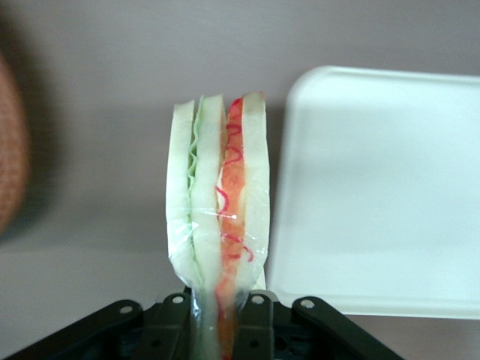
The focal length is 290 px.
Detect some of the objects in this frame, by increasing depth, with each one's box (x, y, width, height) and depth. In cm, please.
brown wicker basket: [0, 56, 29, 177]; 22.0 cm
white plastic tray: [268, 67, 212, 252]; 30.0 cm

